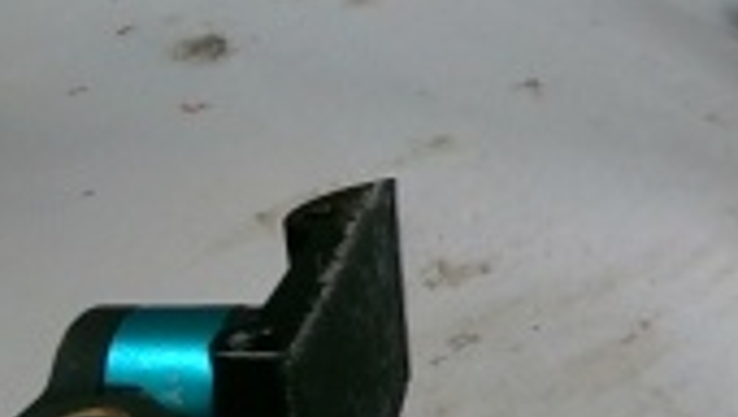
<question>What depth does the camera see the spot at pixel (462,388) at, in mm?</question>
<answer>248 mm.</answer>
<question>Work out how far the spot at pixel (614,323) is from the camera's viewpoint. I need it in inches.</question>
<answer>10.0 in.</answer>
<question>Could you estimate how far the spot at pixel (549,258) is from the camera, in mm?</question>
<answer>284 mm.</answer>
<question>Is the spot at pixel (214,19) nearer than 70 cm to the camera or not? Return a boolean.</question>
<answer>True</answer>
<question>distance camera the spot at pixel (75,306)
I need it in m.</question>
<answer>0.313 m.</answer>
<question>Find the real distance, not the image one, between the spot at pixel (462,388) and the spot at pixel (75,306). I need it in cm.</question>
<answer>13.1 cm.</answer>
